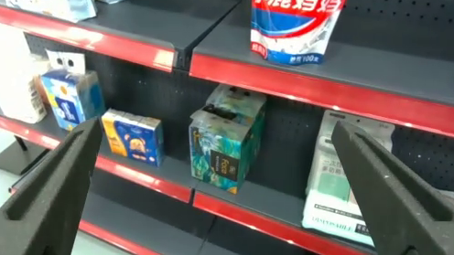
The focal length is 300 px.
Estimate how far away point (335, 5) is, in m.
0.428
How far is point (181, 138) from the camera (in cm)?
91.8
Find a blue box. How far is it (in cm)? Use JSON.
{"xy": [69, 97], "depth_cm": 83.1}
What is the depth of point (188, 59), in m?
0.528
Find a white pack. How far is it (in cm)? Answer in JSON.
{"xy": [339, 184], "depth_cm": 69.7}
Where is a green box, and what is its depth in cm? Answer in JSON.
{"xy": [223, 138], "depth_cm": 65.8}
